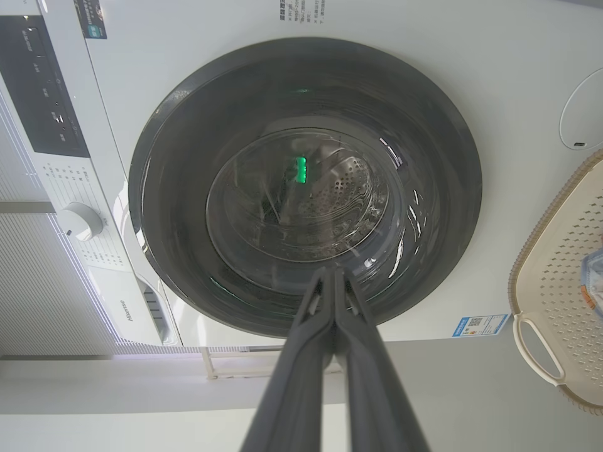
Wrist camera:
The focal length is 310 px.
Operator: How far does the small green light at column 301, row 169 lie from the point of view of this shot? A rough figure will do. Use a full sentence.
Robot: The small green light at column 301, row 169 has a depth from the camera of 45 centimeters.
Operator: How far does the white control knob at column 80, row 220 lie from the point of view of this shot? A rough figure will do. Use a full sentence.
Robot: The white control knob at column 80, row 220 has a depth from the camera of 44 centimeters.
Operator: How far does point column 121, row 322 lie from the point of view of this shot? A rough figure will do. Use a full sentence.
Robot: Point column 121, row 322 has a depth from the camera of 58 centimeters.
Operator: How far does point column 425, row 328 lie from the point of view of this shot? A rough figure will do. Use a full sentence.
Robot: Point column 425, row 328 has a depth from the camera of 61 centimeters.
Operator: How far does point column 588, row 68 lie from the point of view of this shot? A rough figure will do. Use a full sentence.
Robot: Point column 588, row 68 has a depth from the camera of 34 centimeters.
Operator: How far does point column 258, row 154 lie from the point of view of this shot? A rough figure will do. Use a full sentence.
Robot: Point column 258, row 154 has a depth from the camera of 41 centimeters.
